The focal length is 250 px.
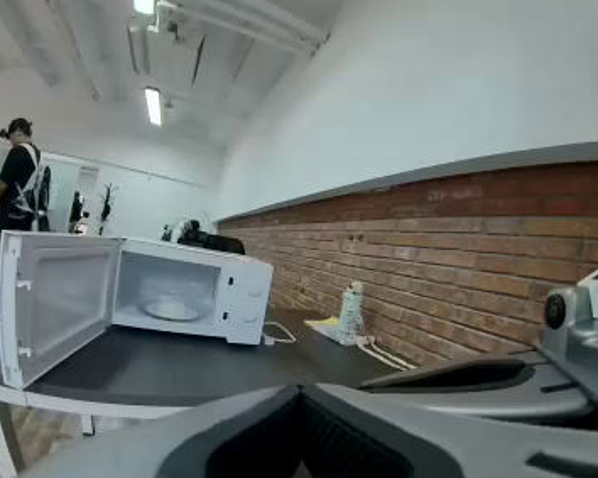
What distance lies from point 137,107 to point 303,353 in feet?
18.017

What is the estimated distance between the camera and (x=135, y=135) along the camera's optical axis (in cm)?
427.3

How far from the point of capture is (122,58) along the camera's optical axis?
282.0cm

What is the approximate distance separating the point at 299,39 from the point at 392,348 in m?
2.330

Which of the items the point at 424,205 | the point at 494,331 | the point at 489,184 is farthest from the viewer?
the point at 424,205

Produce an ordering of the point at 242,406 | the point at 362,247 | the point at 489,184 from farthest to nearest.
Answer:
the point at 362,247 > the point at 489,184 > the point at 242,406

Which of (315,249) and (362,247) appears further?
(315,249)

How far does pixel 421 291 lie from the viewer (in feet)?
2.846

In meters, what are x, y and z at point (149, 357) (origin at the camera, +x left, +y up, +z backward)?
(0.345, -0.268, -0.500)

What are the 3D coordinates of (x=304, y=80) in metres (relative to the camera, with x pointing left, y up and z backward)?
(-0.053, 1.363, -2.020)

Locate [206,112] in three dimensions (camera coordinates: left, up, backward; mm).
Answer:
(1484, 2087, -3845)

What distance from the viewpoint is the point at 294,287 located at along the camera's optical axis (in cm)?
170.3

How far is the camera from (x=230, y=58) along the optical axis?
260.6 cm

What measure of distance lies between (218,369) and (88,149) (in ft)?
17.691

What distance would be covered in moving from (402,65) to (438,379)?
1.264m

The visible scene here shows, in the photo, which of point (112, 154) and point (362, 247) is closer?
point (362, 247)

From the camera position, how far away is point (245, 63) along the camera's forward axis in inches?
104.77

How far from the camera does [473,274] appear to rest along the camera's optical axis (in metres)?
0.710

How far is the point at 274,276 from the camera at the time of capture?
2.045 m

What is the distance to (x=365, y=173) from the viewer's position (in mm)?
1093

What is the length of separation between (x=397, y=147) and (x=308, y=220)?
0.887 meters

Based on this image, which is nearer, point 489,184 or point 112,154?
point 489,184

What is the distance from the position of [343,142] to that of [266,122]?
185.1 centimetres
